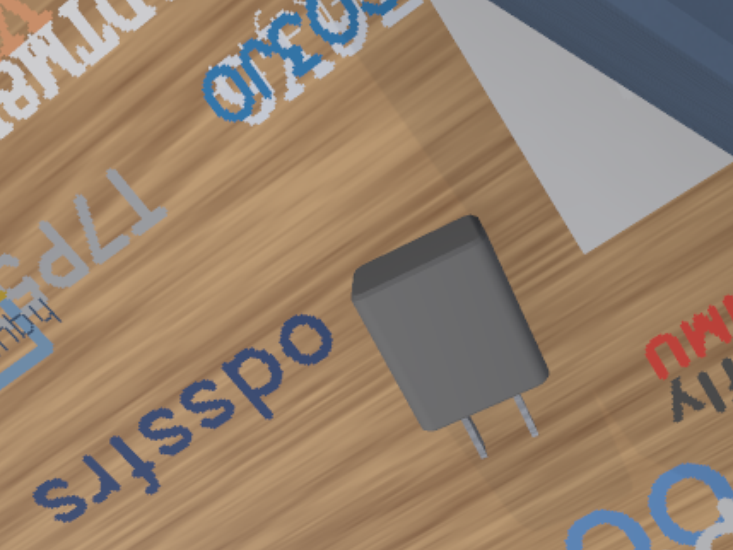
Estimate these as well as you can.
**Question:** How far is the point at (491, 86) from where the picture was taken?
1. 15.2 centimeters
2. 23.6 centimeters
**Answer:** 1

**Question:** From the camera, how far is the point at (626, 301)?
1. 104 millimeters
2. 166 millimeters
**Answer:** 2

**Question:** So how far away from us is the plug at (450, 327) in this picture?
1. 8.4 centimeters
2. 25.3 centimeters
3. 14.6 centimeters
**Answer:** 3

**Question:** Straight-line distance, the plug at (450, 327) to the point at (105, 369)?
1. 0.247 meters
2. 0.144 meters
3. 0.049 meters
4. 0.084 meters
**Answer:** 4

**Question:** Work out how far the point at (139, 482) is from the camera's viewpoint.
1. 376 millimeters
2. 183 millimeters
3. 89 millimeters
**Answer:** 2

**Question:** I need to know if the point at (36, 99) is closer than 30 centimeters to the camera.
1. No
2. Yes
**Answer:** 2

